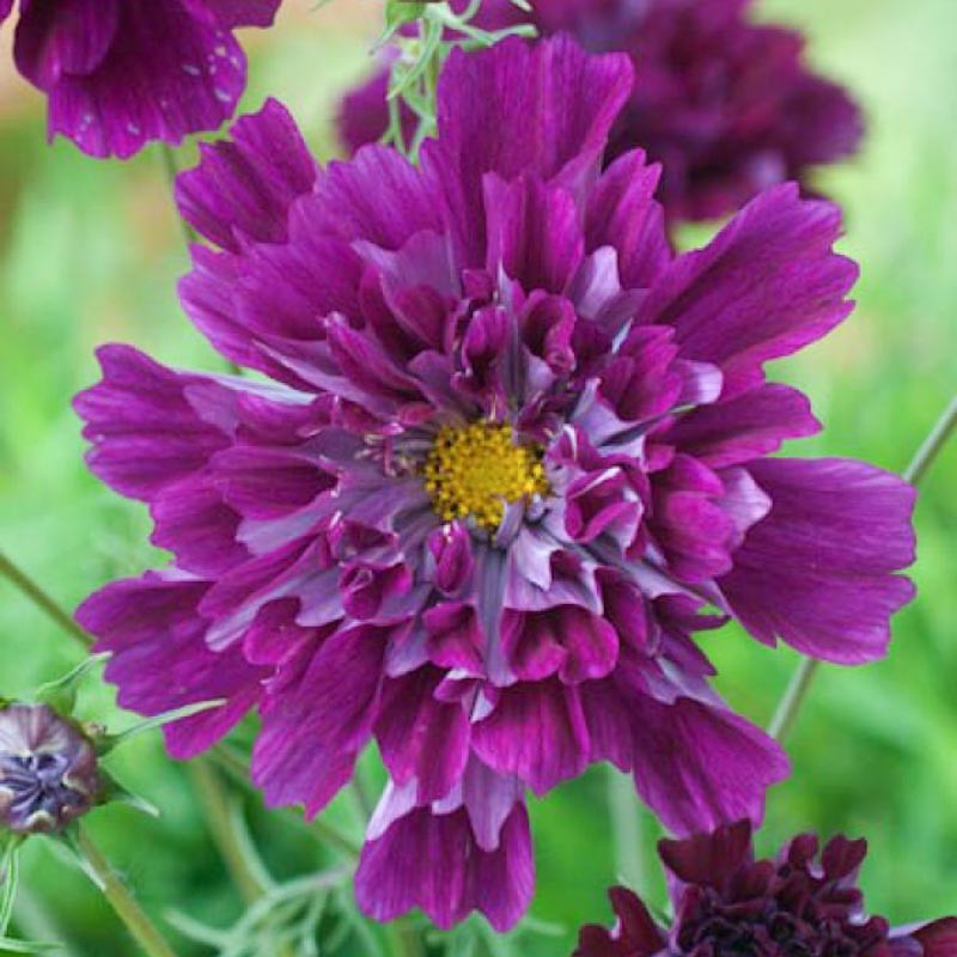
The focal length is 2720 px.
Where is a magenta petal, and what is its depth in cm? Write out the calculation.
Pixel: (530, 107)
Edge pixels: (444, 178), (626, 56)
Span in the image = √((626 − 444)² + (178 − 56)²) = 219 px
Actual span ≈ 1.9 cm
Distance = focal length × actual span / span in the image = 2720 × 1.9 / 219 = 23.6 cm
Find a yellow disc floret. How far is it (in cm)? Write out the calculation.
Pixel: (481, 473)
Edge pixels: (425, 476), (543, 469)
Span in the image = √((543 − 425)² + (476 − 469)²) = 118 px
Actual span ≈ 1.1 cm
Distance = focal length × actual span / span in the image = 2720 × 1.1 / 118 = 25.4 cm
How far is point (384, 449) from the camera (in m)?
0.243
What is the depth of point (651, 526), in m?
0.226
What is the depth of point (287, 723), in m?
0.228
